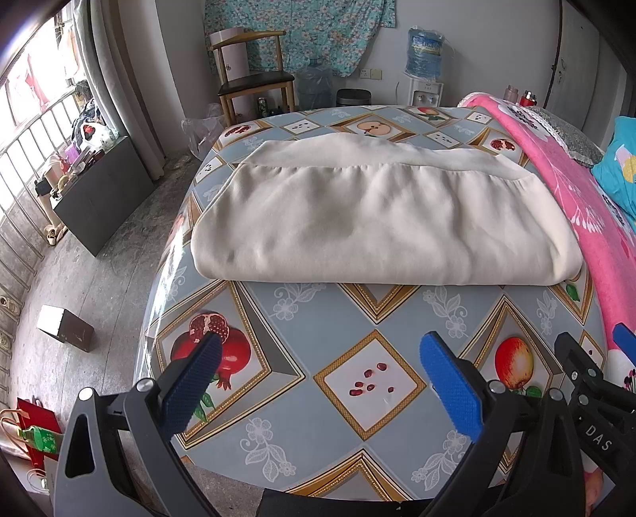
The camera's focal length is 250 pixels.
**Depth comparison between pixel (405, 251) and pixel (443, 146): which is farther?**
pixel (443, 146)

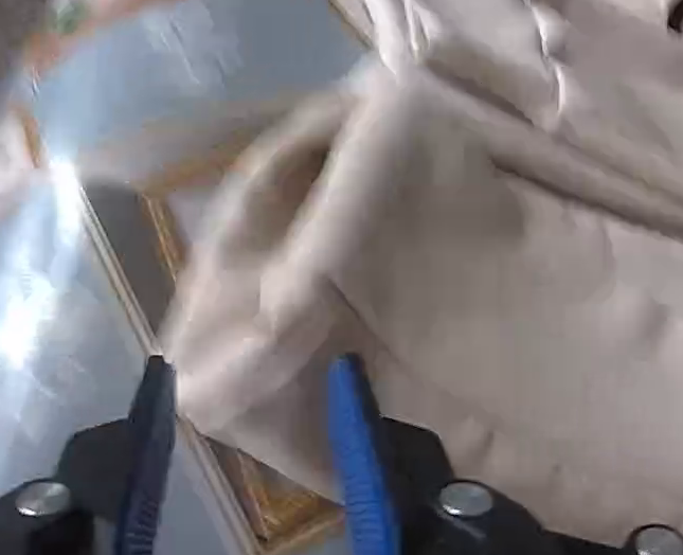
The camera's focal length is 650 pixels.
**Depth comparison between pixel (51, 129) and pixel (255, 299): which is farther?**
pixel (51, 129)

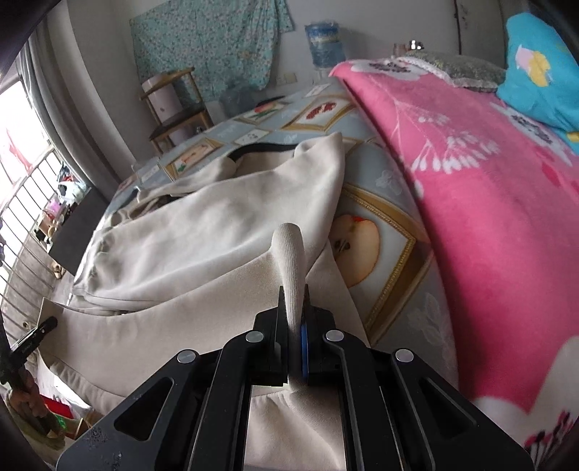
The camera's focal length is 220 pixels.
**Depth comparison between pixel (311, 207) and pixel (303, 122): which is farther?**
pixel (303, 122)

